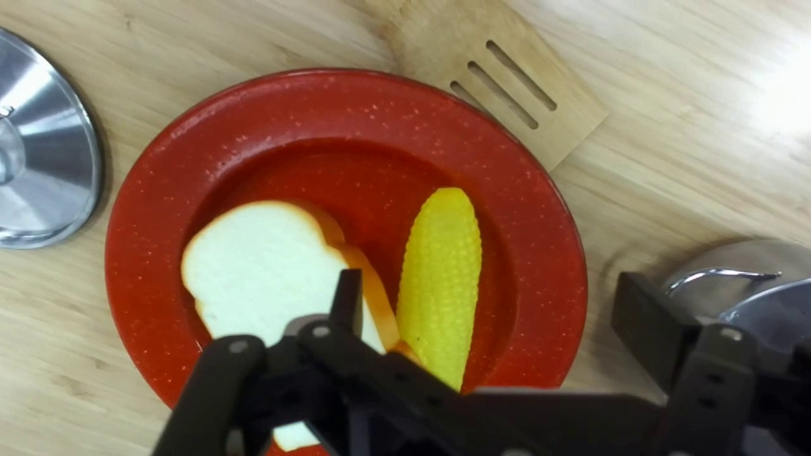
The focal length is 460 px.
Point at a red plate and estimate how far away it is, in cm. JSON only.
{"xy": [551, 304], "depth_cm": 25.2}
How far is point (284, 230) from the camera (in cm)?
22.7
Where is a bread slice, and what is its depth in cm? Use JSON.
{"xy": [266, 266], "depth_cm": 23.6}
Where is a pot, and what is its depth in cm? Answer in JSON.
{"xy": [754, 253], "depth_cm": 23.6}
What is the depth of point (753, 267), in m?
0.224
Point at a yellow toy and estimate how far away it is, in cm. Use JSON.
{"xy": [440, 279], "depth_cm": 23.0}
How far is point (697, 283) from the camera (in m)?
0.226
